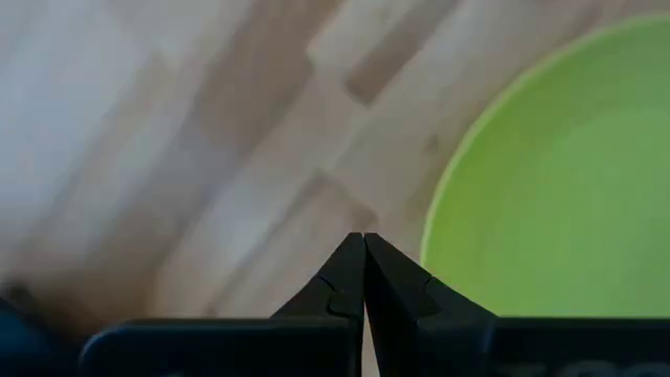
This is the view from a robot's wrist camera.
Operator: Please say if the glossy lime-green plate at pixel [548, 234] is on the left or right of the tool.
Robot: Right, I think.
Operator: How far forward until the jaws are level with the glossy lime-green plate?
Robot: Around 0.087 m forward.
